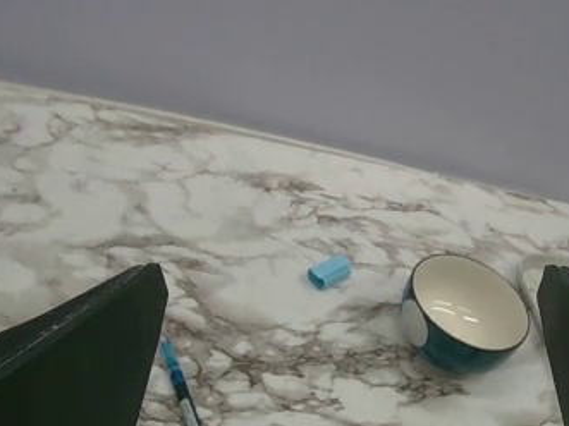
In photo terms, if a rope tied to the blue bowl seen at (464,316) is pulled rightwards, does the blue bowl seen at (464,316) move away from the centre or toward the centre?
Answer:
away from the centre
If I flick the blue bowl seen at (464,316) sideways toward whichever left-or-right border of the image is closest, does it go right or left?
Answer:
right
